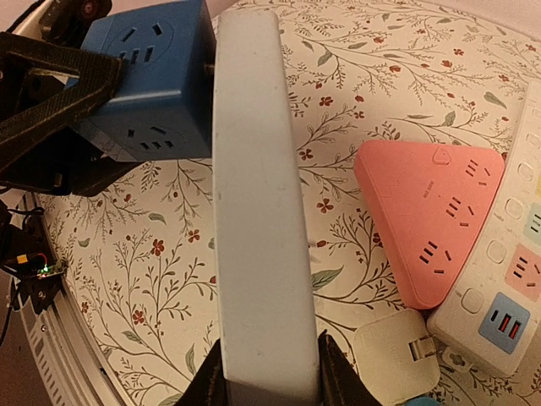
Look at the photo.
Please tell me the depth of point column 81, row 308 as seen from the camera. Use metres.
0.280
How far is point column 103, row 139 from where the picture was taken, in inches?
4.4
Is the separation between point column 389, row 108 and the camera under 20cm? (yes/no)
no
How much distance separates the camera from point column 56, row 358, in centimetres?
25.4
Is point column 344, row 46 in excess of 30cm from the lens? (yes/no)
yes
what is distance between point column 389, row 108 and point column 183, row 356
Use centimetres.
32.3
